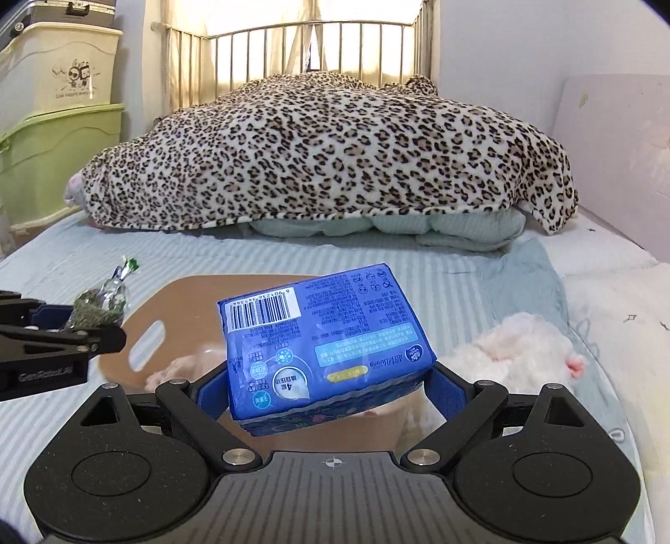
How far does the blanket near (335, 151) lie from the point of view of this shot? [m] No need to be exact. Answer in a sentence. In camera coordinates, the blanket near (335, 151) has a depth of 0.61 meters.
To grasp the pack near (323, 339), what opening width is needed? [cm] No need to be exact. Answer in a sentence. The real width of the pack near (323, 339) is roughly 8 centimeters.
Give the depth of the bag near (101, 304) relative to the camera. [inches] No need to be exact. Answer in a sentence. Measured from the camera, the bag near (101, 304) is 7 inches away.
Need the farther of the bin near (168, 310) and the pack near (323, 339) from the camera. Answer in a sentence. Of the bin near (168, 310) and the pack near (323, 339), the one sitting further away is the bin.
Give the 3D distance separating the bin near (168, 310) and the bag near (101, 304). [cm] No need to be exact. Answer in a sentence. distance from the bin near (168, 310) to the bag near (101, 304) is roughly 19 centimeters
